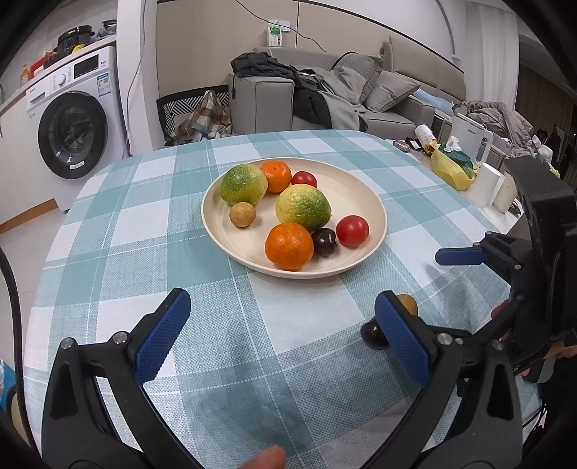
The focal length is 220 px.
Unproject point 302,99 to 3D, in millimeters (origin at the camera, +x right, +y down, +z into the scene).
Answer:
(91, -583, 907)

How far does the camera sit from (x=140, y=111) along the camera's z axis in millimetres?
827

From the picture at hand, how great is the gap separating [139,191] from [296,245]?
26.0 cm

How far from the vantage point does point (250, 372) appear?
0.127 meters

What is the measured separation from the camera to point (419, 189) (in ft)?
1.061

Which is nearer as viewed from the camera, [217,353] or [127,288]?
[217,353]

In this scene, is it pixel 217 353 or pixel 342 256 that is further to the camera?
pixel 342 256

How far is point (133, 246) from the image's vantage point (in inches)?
7.96

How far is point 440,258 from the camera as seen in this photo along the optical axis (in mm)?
191

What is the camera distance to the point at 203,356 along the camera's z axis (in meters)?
0.132

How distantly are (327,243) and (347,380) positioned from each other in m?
0.117

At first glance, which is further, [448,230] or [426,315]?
[448,230]

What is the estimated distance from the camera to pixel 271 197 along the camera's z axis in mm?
268

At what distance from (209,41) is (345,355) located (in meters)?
1.715

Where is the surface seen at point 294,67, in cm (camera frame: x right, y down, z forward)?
(8.5, -108.6, 124.1)

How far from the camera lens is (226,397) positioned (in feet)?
0.365

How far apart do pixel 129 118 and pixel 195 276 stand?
110.0cm
